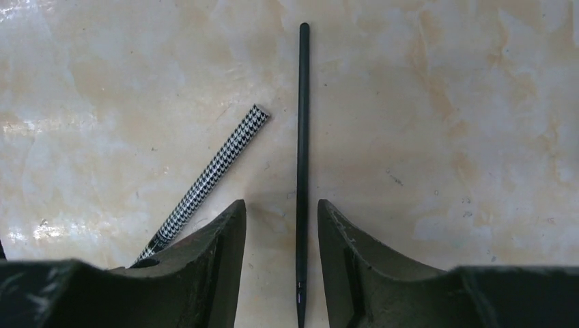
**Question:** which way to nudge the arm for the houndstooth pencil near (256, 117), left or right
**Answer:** Left

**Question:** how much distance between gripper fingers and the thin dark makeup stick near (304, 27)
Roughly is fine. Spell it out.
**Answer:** Eighty-five millimetres

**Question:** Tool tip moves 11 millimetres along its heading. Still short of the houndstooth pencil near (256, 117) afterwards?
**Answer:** Yes

